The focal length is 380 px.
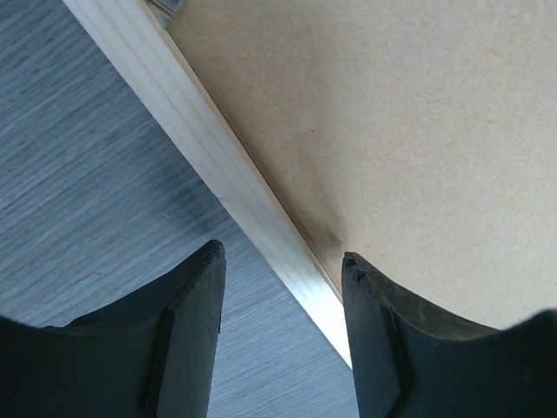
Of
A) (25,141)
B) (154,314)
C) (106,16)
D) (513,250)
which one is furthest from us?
(513,250)

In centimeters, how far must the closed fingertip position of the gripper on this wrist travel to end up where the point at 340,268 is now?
4.0

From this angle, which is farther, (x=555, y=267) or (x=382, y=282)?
(x=555, y=267)

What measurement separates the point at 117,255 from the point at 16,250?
0.036 m

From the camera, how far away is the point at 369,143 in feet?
0.462

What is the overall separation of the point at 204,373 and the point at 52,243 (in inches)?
3.30

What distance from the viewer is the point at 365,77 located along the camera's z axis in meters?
0.126

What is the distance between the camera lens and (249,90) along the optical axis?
0.408 feet

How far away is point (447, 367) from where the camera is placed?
0.050 meters

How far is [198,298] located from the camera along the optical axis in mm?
100

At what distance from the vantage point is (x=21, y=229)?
142mm

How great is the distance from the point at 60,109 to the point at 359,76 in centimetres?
9.7

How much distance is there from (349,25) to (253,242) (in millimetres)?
85

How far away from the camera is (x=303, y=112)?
0.431ft

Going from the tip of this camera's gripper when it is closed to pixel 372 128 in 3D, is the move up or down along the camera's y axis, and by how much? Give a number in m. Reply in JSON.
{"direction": "up", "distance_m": 0.048}

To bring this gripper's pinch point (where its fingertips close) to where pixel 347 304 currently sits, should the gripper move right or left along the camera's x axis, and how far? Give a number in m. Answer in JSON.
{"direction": "right", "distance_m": 0.021}

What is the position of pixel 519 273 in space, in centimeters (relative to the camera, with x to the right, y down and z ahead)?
(12.9, 3.5, 19.5)

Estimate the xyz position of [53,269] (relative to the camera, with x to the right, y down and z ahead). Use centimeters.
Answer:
(-9.1, 2.5, 15.5)

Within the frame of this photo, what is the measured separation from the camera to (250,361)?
211 millimetres

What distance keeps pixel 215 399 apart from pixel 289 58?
0.200 m

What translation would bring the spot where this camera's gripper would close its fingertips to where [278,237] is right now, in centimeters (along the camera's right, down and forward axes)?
(-0.2, -0.7, 0.3)

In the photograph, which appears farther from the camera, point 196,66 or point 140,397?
point 196,66

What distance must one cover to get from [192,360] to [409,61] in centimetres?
11.4

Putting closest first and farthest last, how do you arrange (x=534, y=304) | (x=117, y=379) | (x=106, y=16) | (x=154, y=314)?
(x=117, y=379)
(x=154, y=314)
(x=106, y=16)
(x=534, y=304)

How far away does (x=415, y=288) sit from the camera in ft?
0.628

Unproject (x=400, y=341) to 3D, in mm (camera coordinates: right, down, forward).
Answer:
(22, 24, 68)
